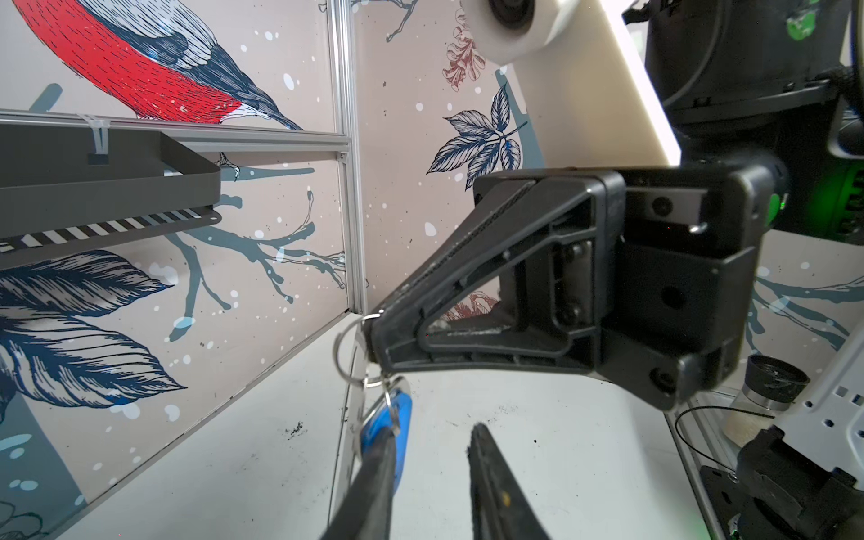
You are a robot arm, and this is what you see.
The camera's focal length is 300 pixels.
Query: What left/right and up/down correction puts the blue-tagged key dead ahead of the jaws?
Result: 1.6 centimeters left, then 0.4 centimeters up
